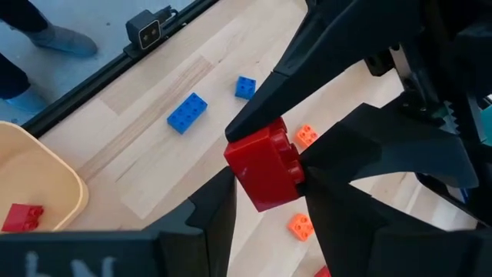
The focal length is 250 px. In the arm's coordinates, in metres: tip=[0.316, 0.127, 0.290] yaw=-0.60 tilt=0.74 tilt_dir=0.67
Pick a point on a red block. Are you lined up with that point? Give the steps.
Red block: pixel (267, 163)
Going straight down, the gripper lands at: (268, 179)
Gap right in the picture ≈ -0.005 m
Gap up in the picture ≈ 0.004 m
Picture right, in the arm's axes = (cos(yaw), sin(yaw)) = (cos(-0.60), sin(-0.60)) = (0.825, -0.565)
Picture up, in the arm's axes = (-sin(yaw), cos(yaw)) = (0.565, 0.825)
Move = gap right · picture right + gap up · picture up = -0.005 · (0.825, -0.565) + 0.004 · (0.565, 0.825) = (-0.002, 0.006) m
Goal = tip + move = (0.316, 0.127) + (-0.002, 0.006) = (0.314, 0.133) m
Distance to move = √((-0.002)² + 0.006²) = 0.006 m
Lined up (within 0.02 m)? 0.006 < 0.02, so yes
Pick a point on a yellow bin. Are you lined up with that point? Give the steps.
Yellow bin: pixel (38, 185)
Going straight down, the gripper lands at: (268, 179)
Gap right in the picture ≈ -0.220 m
Gap up in the picture ≈ 0.030 m, after correcting for the viewing angle (in raw pixels, the point is below the landing spot)
Picture right, in the arm's axes = (cos(yaw), sin(yaw)) = (cos(-0.60), sin(-0.60)) = (0.825, -0.565)
Picture up, in the arm's axes = (-sin(yaw), cos(yaw)) = (0.565, 0.825)
Move = gap right · picture right + gap up · picture up = -0.220 · (0.825, -0.565) + 0.030 · (0.565, 0.825) = (-0.165, 0.149) m
Goal = tip + move = (0.316, 0.127) + (-0.165, 0.149) = (0.151, 0.276) m
Distance to move = √((-0.165)² + 0.149²) = 0.222 m
Lined up (within 0.02 m)? 0.222 ≥ 0.02, so no
